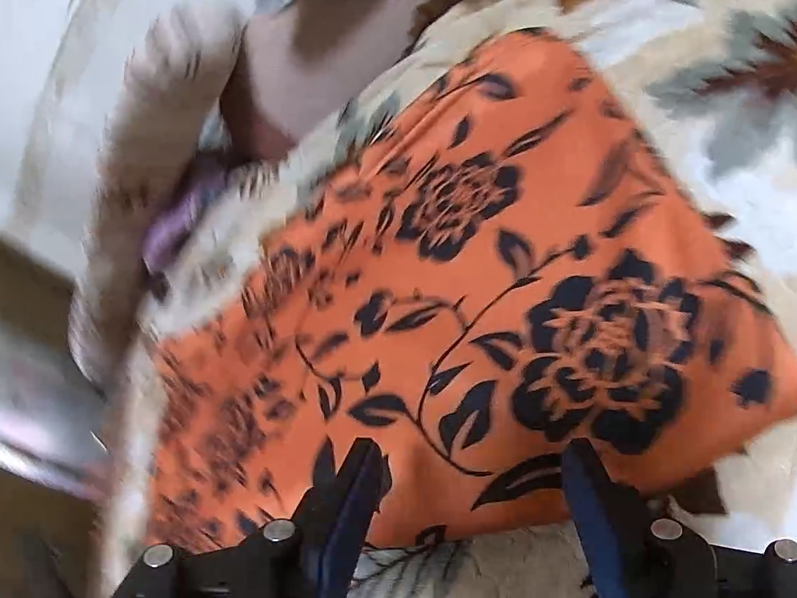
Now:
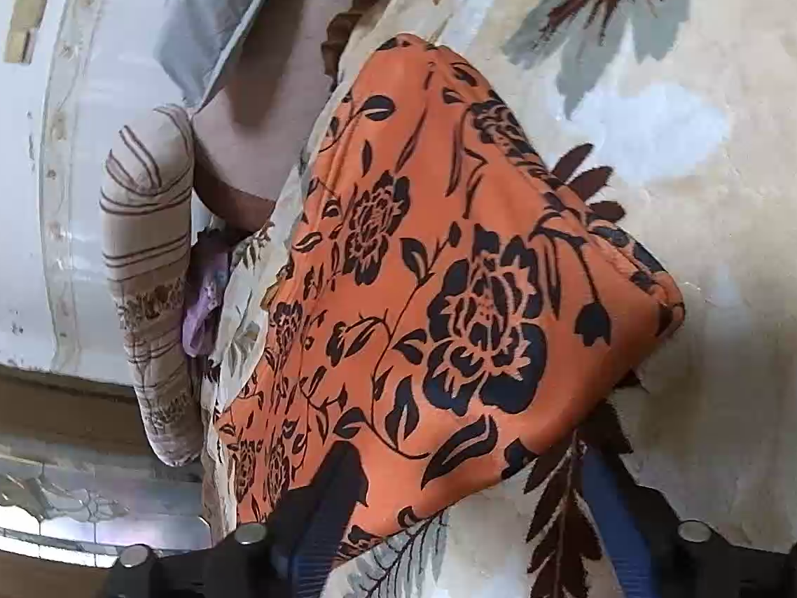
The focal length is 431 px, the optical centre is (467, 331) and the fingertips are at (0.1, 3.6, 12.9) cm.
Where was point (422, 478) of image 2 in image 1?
[477, 498]
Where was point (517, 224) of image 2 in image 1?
[688, 267]
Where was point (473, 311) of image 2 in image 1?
[591, 334]
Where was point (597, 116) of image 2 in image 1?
[743, 194]
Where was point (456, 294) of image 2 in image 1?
[570, 309]
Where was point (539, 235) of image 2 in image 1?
[716, 287]
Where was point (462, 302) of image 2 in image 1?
[578, 321]
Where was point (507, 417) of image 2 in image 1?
[615, 456]
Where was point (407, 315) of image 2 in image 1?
[495, 312]
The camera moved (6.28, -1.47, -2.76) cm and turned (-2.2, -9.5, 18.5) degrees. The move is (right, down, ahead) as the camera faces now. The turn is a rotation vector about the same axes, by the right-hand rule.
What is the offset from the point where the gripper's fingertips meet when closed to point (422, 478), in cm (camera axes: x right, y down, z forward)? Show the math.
Same point in image 1: (477, 498)
Lens distortion: small
Corrected for the turn = (477, 498) rotated by (2.2, 9.5, -18.5) degrees = (599, 460)
Parallax in x = 599 - 422 = 177 px
Pixels from centre = 599 - 467 = 132 px
Depth = (focal length · move right - pixels from centre · move ahead) / parallax = (431 · 6.28 - 132 · (-2.76)) / 177 = (2706.68 - (-364.32)) / 177 = 3071 / 177 = 17.4 cm
Right of the camera ≈ -1.9 cm
Down from the camera ≈ 6.2 cm
Offset = (right, down, depth) - fingertips = (-1.9, 6.2, 17.4) - (0.1, 3.6, 12.9) = (-2.0, 2.6, 4.5) cm
Would the fingertips close on that exact spot? no
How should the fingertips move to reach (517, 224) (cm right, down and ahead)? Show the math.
Same point in image 1: (688, 267)
Lens distortion: large, but it mostly cancels out here
Corrected for the turn = (688, 267) rotated by (2.2, 9.5, -18.5) degrees = (749, 156)
Parallax in x = 749 - 517 = 232 px
Pixels from centre = 749 - 467 = 282 px
Depth = (focal length · move right - pixels from centre · move ahead) / parallax = (431 · 6.28 - 282 · (-2.76)) / 232 = (2706.68 - (-778.32)) / 232 = 3485 / 232 = 15.0 cm
Right of the camera = (x - centre x) · depth / focal length = (517 - 467) · 15.0 / 431 = 1.7 cm
Down from the camera = (y - centre y) · depth / focal length = (224 - 331) · 15.0 / 431 = -3.7 cm
Offset = (right, down, depth) - fingertips = (1.7, -3.7, 15.0) - (0.1, 3.6, 12.9) = (1.6, -7.3, 2.1) cm
Would the fingertips close on that exact spot? no
